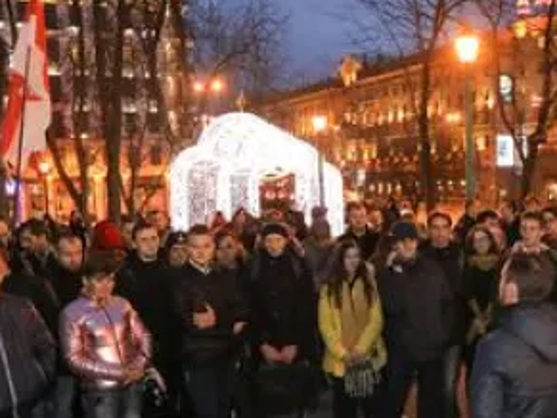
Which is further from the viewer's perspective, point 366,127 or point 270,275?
point 366,127

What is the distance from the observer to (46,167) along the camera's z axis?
43.3m

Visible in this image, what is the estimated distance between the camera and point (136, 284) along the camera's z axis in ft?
27.3

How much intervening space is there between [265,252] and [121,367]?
2.23 meters

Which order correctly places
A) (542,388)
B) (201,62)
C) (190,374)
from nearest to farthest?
(542,388), (190,374), (201,62)

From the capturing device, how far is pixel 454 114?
6645 centimetres

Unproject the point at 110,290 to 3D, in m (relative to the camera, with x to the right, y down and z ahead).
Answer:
(-1.18, 0.60, 6.87)

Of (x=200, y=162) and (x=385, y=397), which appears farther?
(x=200, y=162)

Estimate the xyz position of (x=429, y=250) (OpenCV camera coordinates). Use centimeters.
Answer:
(138, 38, 809)

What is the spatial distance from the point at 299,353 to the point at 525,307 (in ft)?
14.8

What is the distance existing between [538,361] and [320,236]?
249 inches

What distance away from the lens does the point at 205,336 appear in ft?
24.0

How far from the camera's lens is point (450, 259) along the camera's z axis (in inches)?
328

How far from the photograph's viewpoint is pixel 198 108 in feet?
135

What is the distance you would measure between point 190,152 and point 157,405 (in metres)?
11.7

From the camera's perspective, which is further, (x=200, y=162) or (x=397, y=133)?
(x=397, y=133)

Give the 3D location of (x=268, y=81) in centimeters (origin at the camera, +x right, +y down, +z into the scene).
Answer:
(-27, -550, 3997)

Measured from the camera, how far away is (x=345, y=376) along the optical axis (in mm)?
8007

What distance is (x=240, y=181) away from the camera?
66.5 feet

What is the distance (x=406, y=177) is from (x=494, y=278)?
4440cm

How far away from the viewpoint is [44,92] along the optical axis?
1195cm

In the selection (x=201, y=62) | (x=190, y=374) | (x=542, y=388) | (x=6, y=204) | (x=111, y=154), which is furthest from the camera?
(x=201, y=62)

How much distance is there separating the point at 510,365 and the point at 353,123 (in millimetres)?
56582
